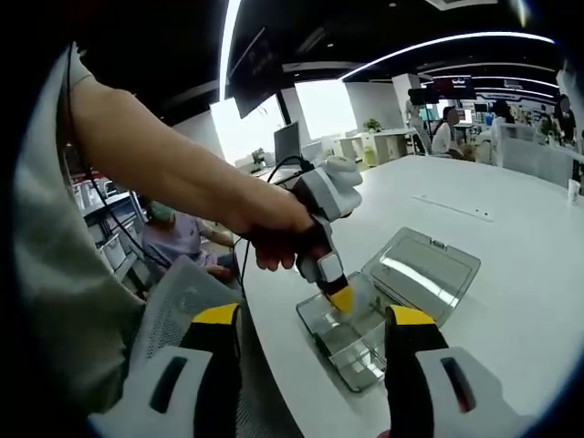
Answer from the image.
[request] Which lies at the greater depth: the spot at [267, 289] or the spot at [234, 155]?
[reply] spot at [234, 155]
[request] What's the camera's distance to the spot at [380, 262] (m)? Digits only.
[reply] 0.30
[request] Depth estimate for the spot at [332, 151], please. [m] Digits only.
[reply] 4.71
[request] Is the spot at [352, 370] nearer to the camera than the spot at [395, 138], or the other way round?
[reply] spot at [352, 370]
